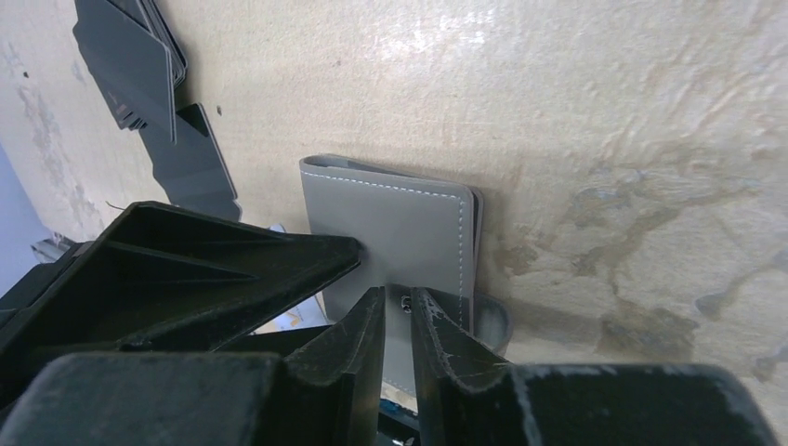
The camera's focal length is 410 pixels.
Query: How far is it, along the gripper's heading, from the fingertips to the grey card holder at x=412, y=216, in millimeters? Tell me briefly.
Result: About 17 millimetres, forward only.
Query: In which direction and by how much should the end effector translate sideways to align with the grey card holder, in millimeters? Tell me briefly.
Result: 6 millimetres to the right, roughly.
